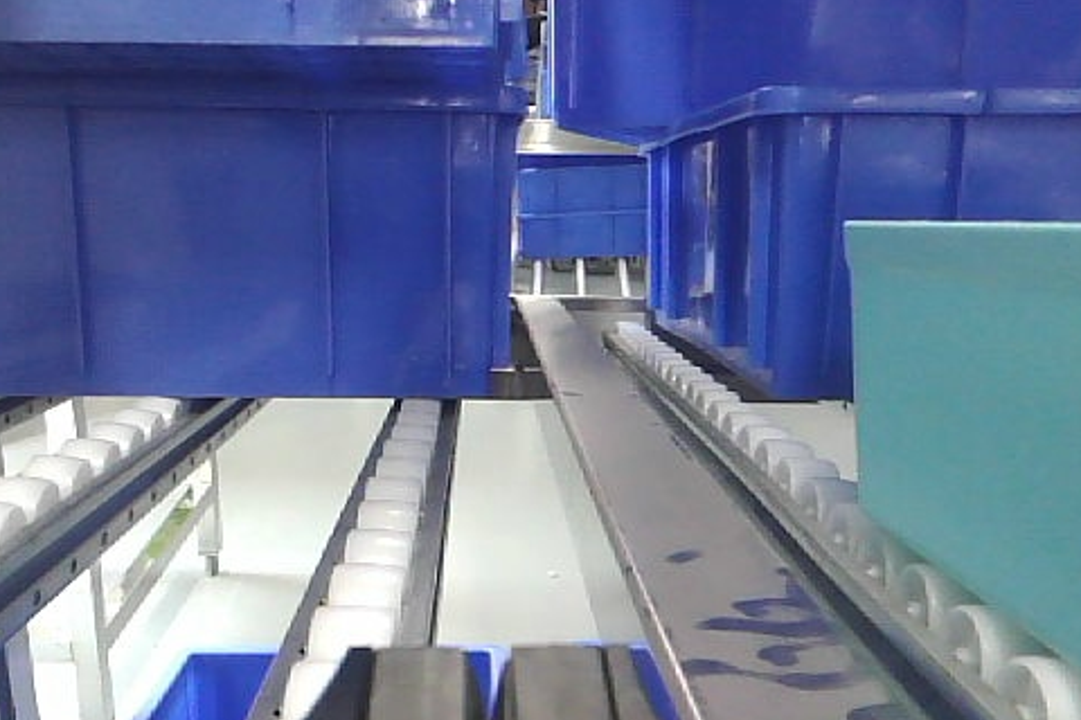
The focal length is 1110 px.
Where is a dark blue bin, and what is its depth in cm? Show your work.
Position in the image: (185, 237)
Edge pixels: (190, 395), (193, 82)
Size in pixels = √((193 - 190)² + (395 - 82)²) = 313 px
Actual size ≈ 16.5 cm
Distance from the camera = focal length · actual size / size in pixels = 1110 · 16.5 / 313 = 58.5 cm
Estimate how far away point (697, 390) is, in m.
0.580
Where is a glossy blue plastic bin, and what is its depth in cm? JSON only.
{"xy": [685, 10], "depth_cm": 81.0}
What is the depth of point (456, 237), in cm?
59.4
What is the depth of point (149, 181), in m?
0.578
